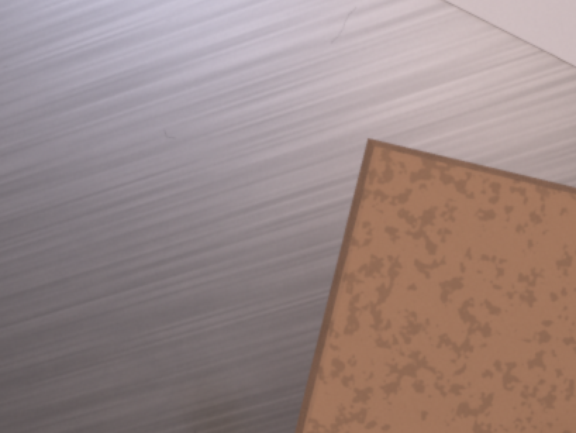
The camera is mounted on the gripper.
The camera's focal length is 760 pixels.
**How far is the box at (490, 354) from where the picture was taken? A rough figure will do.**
0.15 m.

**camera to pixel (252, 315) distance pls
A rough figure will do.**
0.20 m.

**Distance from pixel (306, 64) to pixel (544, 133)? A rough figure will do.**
0.06 m.

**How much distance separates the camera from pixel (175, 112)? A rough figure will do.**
0.19 m.

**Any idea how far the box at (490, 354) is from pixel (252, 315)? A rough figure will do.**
0.07 m.

